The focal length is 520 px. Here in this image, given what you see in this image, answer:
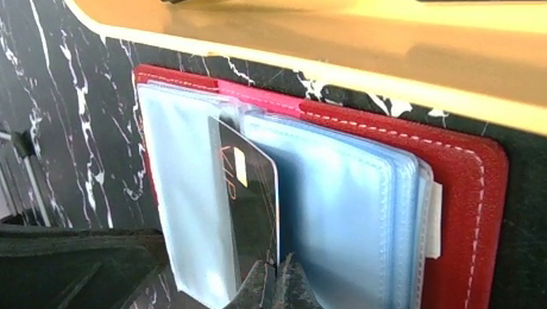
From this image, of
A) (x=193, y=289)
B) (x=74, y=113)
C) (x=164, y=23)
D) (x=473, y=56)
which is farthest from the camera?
(x=74, y=113)

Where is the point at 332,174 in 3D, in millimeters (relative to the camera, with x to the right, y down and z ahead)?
(15, 5, 129)

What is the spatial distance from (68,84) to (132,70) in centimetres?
9.5

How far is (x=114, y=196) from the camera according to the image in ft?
0.986

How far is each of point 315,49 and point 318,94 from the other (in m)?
0.054

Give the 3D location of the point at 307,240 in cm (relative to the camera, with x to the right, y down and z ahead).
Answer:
(1.0, 2.4, 14.4)

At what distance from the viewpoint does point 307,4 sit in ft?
0.397

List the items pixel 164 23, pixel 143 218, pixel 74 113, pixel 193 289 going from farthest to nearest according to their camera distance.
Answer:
pixel 74 113, pixel 143 218, pixel 193 289, pixel 164 23

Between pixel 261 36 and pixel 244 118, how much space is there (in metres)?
0.054

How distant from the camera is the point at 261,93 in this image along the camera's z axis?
15.4 cm

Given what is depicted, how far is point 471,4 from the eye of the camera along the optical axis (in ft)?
0.298

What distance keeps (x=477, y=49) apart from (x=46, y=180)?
39.8 cm

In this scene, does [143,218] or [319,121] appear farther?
[143,218]

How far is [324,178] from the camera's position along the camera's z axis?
13.2cm

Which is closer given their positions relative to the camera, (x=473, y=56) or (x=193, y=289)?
(x=473, y=56)

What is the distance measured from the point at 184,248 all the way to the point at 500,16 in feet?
0.516

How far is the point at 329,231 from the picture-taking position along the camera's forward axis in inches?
5.29

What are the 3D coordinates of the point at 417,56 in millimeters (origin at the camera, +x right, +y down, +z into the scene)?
(23, -16, 83)

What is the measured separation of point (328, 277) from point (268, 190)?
3.0cm

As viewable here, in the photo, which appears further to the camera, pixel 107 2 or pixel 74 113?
pixel 74 113

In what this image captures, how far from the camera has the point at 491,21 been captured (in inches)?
3.51

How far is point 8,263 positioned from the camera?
0.661ft

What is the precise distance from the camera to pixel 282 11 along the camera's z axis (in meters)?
0.124
